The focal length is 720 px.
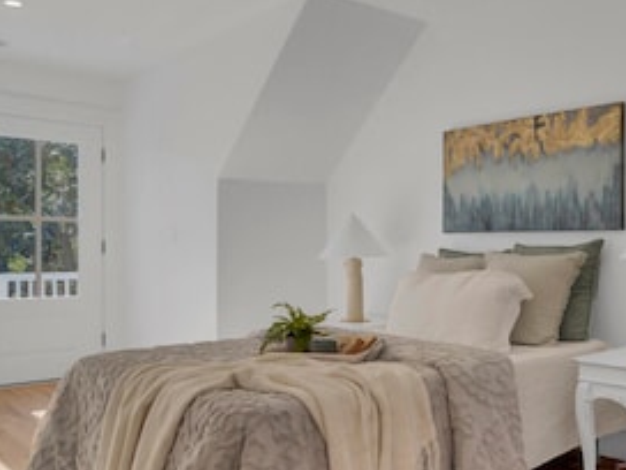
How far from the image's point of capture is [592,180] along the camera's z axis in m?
3.22

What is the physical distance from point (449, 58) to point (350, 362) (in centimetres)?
222

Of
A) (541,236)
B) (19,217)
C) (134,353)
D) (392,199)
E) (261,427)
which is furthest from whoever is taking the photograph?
(19,217)

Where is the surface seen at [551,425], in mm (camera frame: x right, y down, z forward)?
(957, 768, 2749)

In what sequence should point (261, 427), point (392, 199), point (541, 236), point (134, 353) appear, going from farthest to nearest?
point (392, 199)
point (541, 236)
point (134, 353)
point (261, 427)

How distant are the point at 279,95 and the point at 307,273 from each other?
129cm

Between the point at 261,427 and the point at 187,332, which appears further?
the point at 187,332

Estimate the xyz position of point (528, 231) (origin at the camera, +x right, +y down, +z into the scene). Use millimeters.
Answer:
(1103, -22, 3559)

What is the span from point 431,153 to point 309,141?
89cm

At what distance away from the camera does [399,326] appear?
333 cm

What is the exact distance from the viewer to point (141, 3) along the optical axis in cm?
431

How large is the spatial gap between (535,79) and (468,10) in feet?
2.16

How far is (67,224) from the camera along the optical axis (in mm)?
6039

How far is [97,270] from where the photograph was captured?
6.13 meters

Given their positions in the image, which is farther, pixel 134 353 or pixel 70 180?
pixel 70 180

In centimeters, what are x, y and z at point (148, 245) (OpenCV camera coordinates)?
(-117, 9, 580)

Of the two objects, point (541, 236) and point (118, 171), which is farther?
point (118, 171)

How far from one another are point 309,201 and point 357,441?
3.10 m

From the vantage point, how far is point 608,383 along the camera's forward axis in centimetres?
254

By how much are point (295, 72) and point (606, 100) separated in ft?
6.00

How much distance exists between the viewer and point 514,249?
3.50 meters

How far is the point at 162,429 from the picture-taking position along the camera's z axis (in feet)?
6.97

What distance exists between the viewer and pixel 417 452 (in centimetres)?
224
